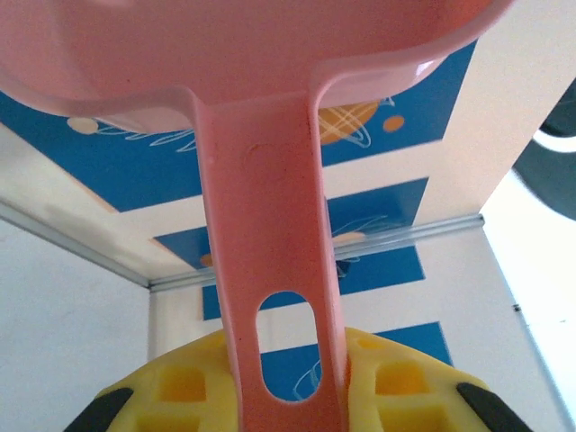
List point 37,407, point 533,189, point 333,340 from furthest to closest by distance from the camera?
point 533,189 → point 37,407 → point 333,340

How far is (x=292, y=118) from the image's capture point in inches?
3.07

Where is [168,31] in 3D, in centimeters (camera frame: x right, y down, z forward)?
(-3.8, -5.8, 11.0)

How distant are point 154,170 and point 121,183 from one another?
0.07 meters

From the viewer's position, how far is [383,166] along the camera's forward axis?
681 millimetres

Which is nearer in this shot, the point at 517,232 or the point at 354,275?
the point at 354,275

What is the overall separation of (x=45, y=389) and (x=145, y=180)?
1.251 feet

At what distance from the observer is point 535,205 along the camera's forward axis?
203.9 cm

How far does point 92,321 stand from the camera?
0.72 meters

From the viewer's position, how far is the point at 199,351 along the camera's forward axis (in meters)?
0.08

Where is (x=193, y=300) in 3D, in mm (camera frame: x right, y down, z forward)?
(-272, 243, 1016)

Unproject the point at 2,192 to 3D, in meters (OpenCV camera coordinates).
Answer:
(-0.459, -0.037, 0.562)

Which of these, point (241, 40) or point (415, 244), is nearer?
point (241, 40)

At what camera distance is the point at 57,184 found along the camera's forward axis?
57.0 cm

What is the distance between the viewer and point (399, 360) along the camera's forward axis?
7.0 cm

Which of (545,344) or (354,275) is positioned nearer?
(354,275)

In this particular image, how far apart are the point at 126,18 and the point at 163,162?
0.48 m

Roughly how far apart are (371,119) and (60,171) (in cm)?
49.1

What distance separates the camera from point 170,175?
1.968 feet

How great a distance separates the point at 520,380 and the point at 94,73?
1.00 metres

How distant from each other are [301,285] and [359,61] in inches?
1.90

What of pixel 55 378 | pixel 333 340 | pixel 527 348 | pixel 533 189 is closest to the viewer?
pixel 333 340

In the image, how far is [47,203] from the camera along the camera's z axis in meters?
0.61
